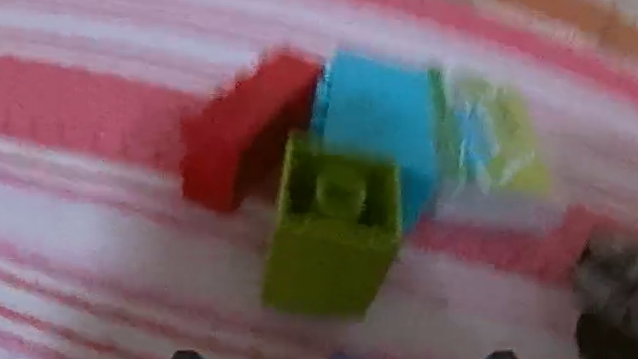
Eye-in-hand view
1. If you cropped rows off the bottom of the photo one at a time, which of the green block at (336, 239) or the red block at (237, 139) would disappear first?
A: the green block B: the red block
A: the green block
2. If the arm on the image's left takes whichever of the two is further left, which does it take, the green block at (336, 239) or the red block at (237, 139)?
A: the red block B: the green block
A: the red block
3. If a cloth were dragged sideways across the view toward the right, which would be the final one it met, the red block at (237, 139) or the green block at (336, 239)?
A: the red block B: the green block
B: the green block
